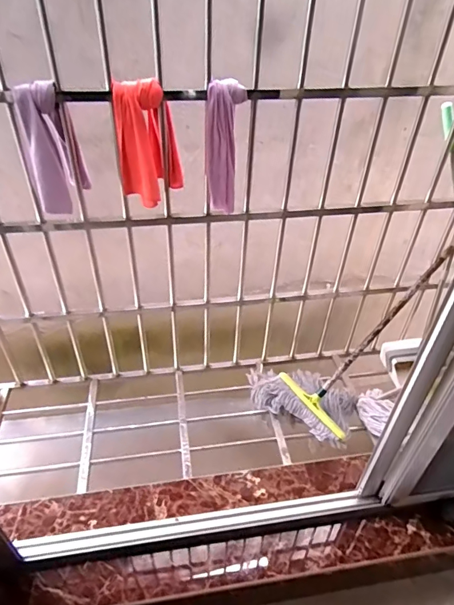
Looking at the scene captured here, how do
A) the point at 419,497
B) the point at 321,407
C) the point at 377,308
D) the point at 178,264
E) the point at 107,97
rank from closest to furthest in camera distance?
the point at 107,97, the point at 419,497, the point at 321,407, the point at 377,308, the point at 178,264

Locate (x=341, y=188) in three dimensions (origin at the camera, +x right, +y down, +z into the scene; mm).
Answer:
(596, -590, 2215)

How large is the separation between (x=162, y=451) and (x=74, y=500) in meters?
0.309

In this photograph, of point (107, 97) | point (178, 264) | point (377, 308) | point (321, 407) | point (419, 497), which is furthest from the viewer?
point (178, 264)

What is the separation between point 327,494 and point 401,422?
372 mm

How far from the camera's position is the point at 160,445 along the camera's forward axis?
1430mm

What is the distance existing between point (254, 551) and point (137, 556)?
301 millimetres

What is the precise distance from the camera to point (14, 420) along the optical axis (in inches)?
71.94

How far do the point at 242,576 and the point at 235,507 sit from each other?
0.548 ft

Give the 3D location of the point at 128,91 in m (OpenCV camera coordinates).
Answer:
(-0.232, -0.500, 1.008)

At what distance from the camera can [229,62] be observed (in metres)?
1.864

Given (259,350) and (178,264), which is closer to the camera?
(259,350)

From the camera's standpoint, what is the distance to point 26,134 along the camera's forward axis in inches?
40.60

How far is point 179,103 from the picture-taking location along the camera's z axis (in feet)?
5.877

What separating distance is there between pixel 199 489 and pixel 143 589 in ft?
0.933

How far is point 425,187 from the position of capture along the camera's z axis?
1.335m

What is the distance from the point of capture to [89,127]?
1.844 metres

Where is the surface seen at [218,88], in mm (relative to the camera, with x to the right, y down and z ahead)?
(-21, -514, 1026)

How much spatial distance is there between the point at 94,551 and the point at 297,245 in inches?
67.86

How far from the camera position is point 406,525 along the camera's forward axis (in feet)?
3.828

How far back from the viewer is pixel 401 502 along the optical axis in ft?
3.874

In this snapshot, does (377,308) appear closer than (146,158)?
No

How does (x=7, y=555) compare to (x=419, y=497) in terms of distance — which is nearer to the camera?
(x=7, y=555)
